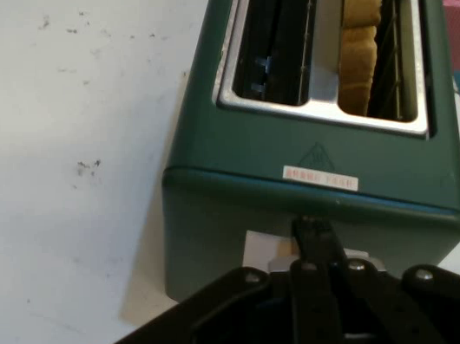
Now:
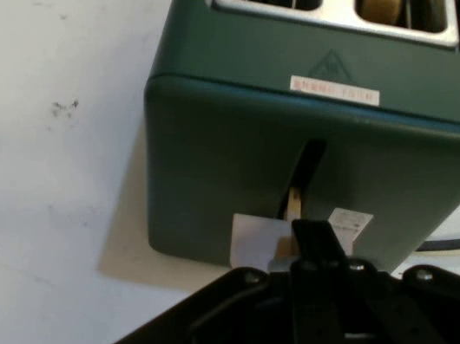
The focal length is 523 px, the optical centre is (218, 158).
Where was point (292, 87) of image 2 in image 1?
[284, 176]
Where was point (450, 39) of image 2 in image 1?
[420, 128]
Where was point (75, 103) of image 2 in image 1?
[98, 162]
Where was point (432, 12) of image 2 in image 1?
[407, 98]
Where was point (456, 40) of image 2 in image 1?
[425, 128]
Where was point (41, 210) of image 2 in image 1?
[68, 263]
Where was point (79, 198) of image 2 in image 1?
[102, 252]
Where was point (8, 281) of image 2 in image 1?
[40, 330]
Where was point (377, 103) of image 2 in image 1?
[356, 188]
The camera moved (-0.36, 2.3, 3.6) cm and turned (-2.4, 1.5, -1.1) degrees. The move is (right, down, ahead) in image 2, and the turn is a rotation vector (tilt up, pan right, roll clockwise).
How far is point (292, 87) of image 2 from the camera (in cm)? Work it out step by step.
In image 1: (284, 176)
Lens distortion: small
Corrected for the turn = (284, 176) rotated by (2.4, -1.5, 1.1) degrees = (270, 155)
Shift in y = 155 - 87 = 68 px
Pixels from centre = 155 - 158 = -3 px
Depth = (focal length * move down - pixels from centre * move ahead) / shift = (523 * 2.3 - (-3) * 3.6) / 68 = (1202.9 - (-10.8)) / 68 = 1213.7 / 68 = 17.8 cm
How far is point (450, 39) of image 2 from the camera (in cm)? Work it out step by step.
In image 1: (420, 128)
Lens distortion: small
Corrected for the turn = (420, 128) rotated by (2.4, -1.5, 1.1) degrees = (406, 110)
Shift in y = 110 - 39 = 71 px
Pixels from centre = 110 - 158 = -48 px
Depth = (focal length * move down - pixels from centre * move ahead) / shift = (523 * 2.3 - (-48) * 3.6) / 71 = (1202.9 - (-172.8)) / 71 = 1375.7 / 71 = 19.4 cm
